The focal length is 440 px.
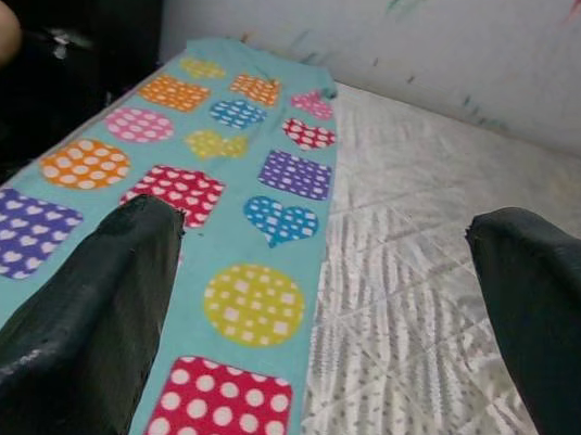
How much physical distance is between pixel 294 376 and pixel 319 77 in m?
0.937

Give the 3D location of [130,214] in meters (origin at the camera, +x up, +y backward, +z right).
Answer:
(0.001, -0.082, -0.029)

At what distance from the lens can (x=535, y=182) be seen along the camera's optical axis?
3.588ft

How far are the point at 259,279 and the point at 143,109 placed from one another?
474mm

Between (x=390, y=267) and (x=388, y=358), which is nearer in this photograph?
(x=388, y=358)

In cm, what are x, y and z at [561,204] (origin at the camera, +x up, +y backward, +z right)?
(3.1, -103.4, 63.8)

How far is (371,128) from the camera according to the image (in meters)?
1.099

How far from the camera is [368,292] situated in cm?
63.9

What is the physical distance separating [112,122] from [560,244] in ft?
2.746

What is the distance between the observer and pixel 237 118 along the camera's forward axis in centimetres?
93.7

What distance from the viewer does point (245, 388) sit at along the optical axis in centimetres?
47.4

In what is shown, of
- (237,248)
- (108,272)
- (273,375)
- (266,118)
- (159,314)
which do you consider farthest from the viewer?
(266,118)

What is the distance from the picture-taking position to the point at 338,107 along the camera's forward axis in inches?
44.98

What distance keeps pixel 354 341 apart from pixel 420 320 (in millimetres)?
116

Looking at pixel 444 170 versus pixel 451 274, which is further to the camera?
pixel 444 170

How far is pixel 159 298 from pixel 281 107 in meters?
0.983

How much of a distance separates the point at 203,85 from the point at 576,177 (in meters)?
1.015

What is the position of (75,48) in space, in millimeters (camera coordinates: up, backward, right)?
(410, -1052, -520)

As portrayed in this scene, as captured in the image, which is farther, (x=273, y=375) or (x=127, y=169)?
(x=127, y=169)

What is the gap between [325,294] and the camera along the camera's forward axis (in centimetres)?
61.3

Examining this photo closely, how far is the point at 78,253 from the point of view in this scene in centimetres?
6.9

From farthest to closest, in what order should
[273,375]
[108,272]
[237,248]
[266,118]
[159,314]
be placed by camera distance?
[266,118]
[237,248]
[273,375]
[159,314]
[108,272]

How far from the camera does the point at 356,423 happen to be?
0.478 metres
